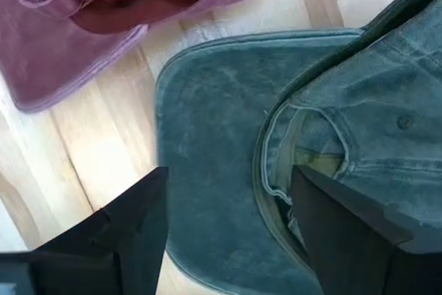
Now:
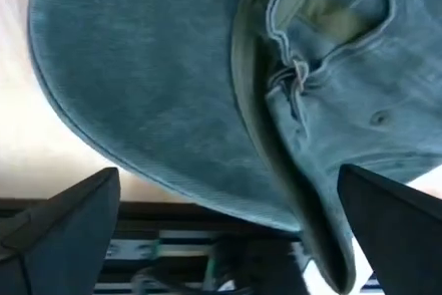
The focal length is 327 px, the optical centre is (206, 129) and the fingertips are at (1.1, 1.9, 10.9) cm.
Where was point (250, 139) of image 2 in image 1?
[289, 255]
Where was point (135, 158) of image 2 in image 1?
[222, 285]
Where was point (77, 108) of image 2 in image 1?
[187, 265]
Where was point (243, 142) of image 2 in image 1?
[284, 259]
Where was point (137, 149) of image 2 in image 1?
[221, 280]
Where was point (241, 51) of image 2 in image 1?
[265, 205]
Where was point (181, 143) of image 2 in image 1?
[245, 270]
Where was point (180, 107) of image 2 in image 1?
[240, 249]
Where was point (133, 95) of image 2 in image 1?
[213, 250]
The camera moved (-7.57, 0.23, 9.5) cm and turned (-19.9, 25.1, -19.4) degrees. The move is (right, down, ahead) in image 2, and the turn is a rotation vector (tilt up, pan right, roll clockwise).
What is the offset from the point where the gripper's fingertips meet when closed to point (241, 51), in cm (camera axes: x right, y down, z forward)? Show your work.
In image 1: (265, 205)
Lens distortion: small
Corrected for the turn = (265, 205) rotated by (19.9, -25.1, 19.4) degrees = (111, 81)
Disparity in x = 111 − 241 = -130 px
Pixels from centre = 111 − 206 = -95 px
Depth = (focal length × move right − pixels from centre × move ahead) ÷ disparity = (327 × (-7.57) − (-95) × 9.5) ÷ (-130) = (-2475.39 − (-902.5)) ÷ (-130) = -1572.89 ÷ (-130) = 12.1 cm
Right of the camera = (x − centre x) × depth ÷ focal length = (241 − 206) × 12.1 ÷ 327 = 1.3 cm
Down from the camera = (y − centre y) × depth ÷ focal length = (51 − 129) × 12.1 ÷ 327 = -2.9 cm
From the fingertips = (right, down, depth) − fingertips = (1.3, -2.9, 12.1) − (1.1, 1.9, 10.9) = (0.2, -4.8, 1.2) cm
Between the fingers? no
